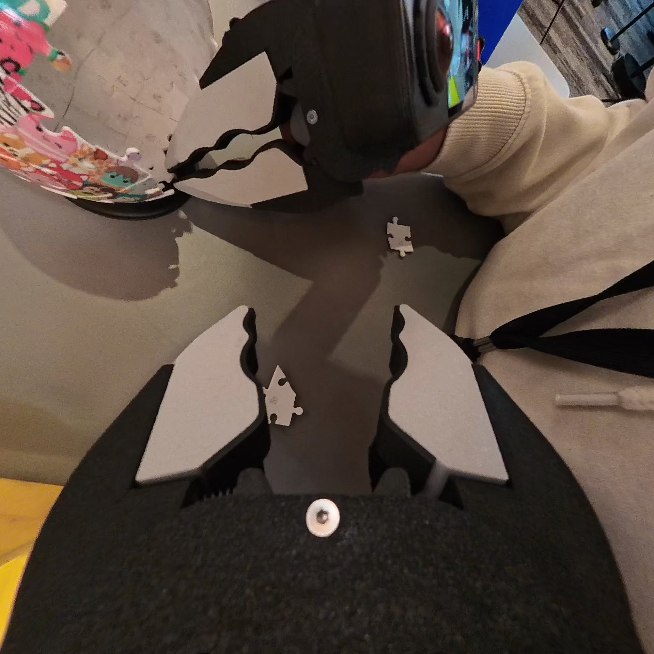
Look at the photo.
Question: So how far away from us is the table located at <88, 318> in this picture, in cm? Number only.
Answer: 16.5

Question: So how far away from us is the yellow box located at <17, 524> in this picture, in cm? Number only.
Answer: 10.1

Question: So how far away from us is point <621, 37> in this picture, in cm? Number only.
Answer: 255.3

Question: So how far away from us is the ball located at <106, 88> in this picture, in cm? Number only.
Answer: 13.7

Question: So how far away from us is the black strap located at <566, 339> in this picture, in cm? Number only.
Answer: 18.3

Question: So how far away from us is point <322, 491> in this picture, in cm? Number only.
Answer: 20.1

